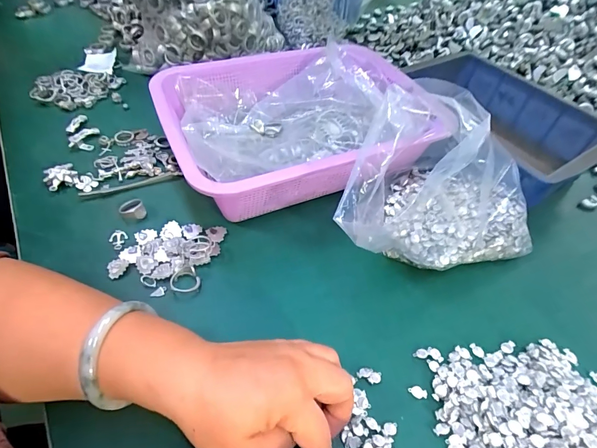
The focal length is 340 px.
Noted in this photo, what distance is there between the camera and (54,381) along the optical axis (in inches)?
8.49

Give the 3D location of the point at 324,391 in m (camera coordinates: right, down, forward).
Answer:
(0.017, 0.108, 0.221)

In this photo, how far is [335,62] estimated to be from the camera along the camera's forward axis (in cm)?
41.5

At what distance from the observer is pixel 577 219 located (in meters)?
0.418

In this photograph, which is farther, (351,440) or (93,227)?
(93,227)

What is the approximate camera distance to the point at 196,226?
13.98 inches

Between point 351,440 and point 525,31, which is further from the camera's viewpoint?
point 525,31

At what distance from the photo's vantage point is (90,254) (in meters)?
0.324

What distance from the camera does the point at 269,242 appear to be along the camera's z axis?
0.353m

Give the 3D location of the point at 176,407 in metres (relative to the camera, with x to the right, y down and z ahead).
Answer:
(-0.071, 0.106, 0.199)

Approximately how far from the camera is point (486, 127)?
0.788 feet

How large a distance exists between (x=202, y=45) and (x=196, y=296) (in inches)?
14.48

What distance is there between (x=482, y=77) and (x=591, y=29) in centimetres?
19.1

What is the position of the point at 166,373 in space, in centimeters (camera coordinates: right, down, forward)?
(-8.0, 9.0, 20.8)

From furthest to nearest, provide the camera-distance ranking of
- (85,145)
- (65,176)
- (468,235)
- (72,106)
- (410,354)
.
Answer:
(72,106)
(85,145)
(65,176)
(468,235)
(410,354)

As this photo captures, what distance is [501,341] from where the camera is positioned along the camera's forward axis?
0.302 metres

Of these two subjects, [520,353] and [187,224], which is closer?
[520,353]

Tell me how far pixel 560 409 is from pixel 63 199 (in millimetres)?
480

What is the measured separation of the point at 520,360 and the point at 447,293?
0.253ft

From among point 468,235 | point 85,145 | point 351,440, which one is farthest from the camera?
point 85,145

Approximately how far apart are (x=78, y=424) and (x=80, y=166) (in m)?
0.274

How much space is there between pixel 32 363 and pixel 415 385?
267 millimetres

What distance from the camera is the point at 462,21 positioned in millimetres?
610
